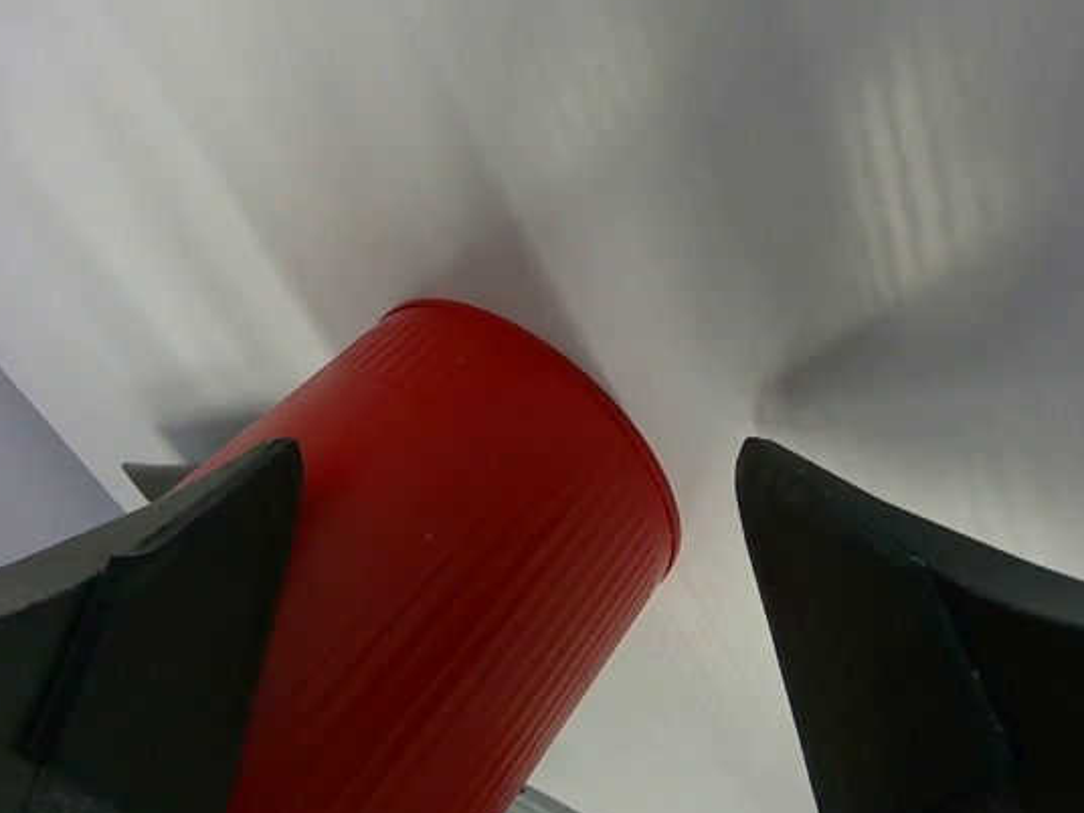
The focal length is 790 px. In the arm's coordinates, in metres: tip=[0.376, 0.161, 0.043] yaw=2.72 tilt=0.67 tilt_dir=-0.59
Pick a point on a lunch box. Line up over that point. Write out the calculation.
Lunch box: pixel (458, 543)
Where the gripper would land: (616, 349)
Gap right in the picture: about -0.002 m
Gap up in the picture: about -0.013 m
Picture right, in the arm's axes = (cos(yaw), sin(yaw)) = (cos(2.72), sin(2.72)) = (-0.912, 0.409)
Picture up, in the arm's axes = (-sin(yaw), cos(yaw)) = (-0.409, -0.912)
Move = gap right * picture right + gap up * picture up = -0.002 * (-0.912, 0.409) + (-0.013) * (-0.409, -0.912) = (0.007, 0.011) m
Goal = tip + move = (0.376, 0.161) + (0.007, 0.011) = (0.383, 0.172) m
Length of the move = sqrt(0.007^2 + 0.011^2) = 0.013 m
Lined up before moving (within 0.02 m)? 0.013 < 0.02, so yes
